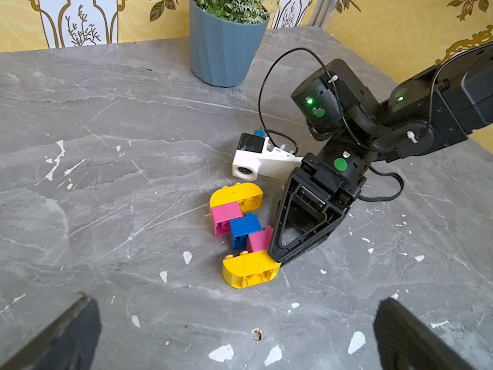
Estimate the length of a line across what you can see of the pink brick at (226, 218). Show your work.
Physical size ~ 3.3 cm
Edge pixels: (212, 222), (242, 215)
Size in pixels = sqrt((242 - 212)**2 + (222 - 215)**2) = 31 px
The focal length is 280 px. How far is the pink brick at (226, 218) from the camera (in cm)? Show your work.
Distance = focal length * physical size / size in pixels = 280 * 3.3 / 31 = 29.8 cm
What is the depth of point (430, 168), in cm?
51.5
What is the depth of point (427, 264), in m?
0.369
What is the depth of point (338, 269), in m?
0.336
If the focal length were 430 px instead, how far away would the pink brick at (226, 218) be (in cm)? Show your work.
Distance = focal length * physical size / size in pixels = 430 * 3.3 / 31 = 45.8 cm
